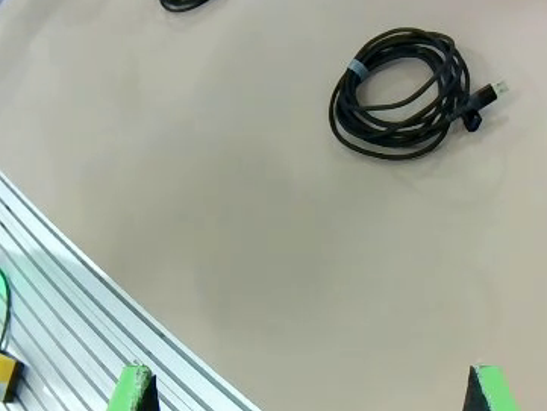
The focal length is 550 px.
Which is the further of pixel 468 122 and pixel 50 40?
pixel 50 40

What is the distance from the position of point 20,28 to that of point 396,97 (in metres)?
0.745

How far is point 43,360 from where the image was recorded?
0.774m

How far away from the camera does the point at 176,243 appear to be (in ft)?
1.782

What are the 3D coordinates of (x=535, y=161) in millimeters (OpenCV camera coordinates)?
(216, -39, 417)

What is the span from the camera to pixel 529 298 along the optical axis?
380 millimetres

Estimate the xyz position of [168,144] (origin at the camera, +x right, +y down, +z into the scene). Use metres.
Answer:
(-0.117, -0.068, 0.602)

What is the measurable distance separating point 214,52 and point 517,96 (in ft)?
1.144

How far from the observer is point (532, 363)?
360 millimetres

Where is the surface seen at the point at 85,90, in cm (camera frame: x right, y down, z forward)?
(-25.9, -16.1, 71.7)

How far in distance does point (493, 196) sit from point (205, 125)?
313mm

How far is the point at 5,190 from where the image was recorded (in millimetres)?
984

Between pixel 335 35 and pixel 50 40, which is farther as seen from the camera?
pixel 50 40

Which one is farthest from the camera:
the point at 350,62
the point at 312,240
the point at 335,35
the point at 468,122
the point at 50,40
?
the point at 50,40

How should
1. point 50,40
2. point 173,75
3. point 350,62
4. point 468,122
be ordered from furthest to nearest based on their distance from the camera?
point 50,40 → point 173,75 → point 350,62 → point 468,122

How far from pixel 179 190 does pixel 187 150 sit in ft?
0.154

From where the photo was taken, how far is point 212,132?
1.896 ft

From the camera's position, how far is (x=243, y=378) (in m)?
0.456

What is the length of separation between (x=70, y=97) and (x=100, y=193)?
0.636 feet

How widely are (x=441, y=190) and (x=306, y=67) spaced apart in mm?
203

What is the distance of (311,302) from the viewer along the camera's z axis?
456 millimetres

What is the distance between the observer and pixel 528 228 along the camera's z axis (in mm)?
400

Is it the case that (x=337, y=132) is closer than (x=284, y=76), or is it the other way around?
(x=337, y=132)
